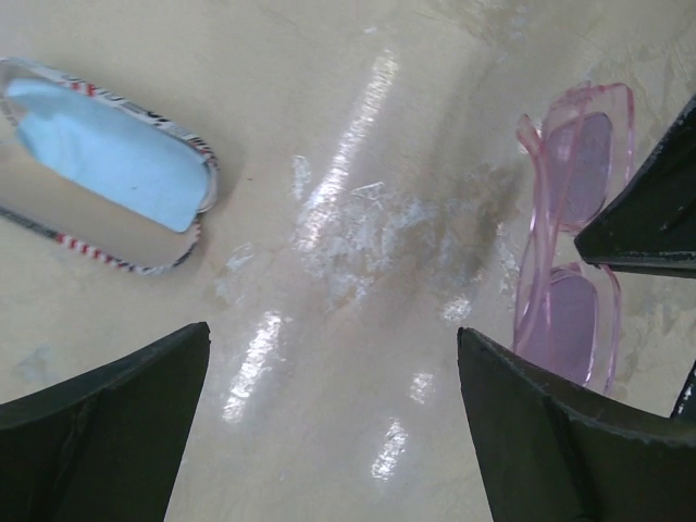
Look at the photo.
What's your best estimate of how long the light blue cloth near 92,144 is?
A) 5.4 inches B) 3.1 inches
A) 5.4 inches
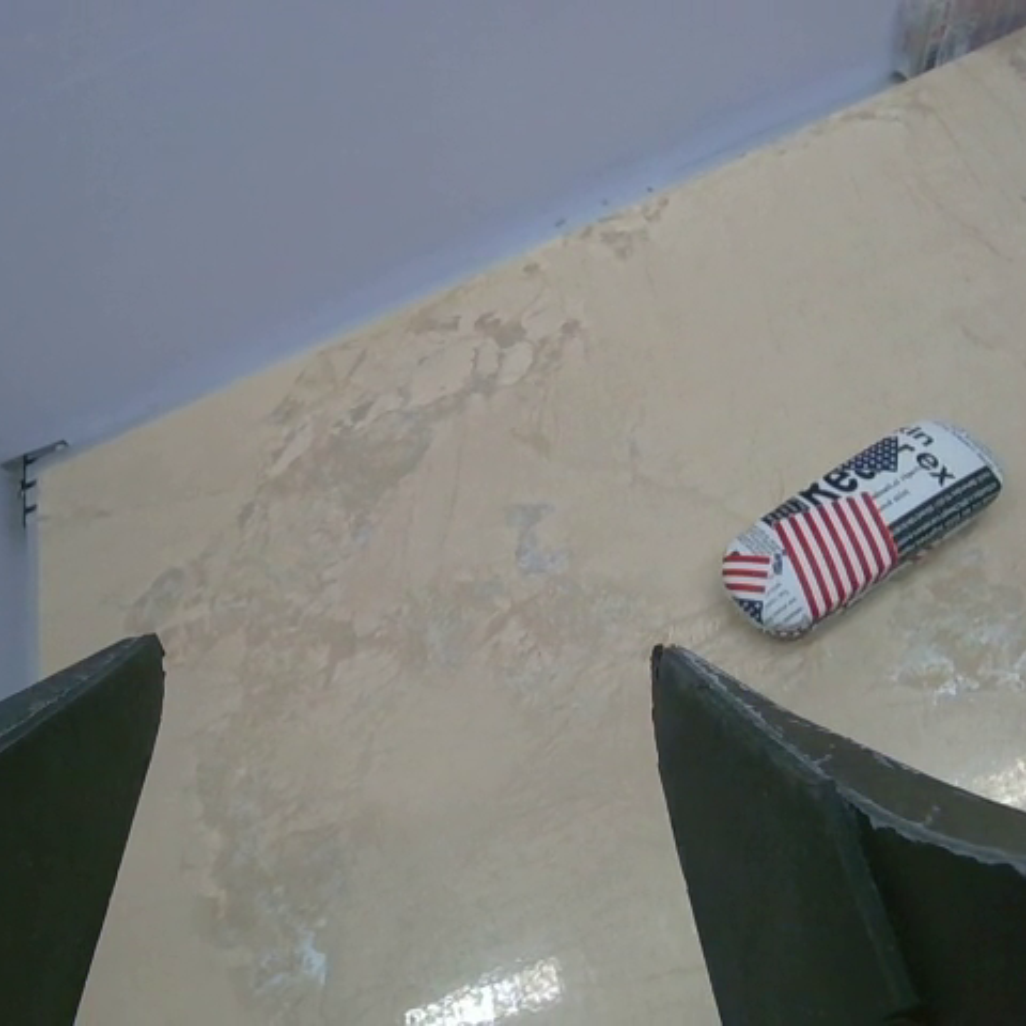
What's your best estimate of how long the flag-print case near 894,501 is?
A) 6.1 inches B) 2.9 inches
A) 6.1 inches
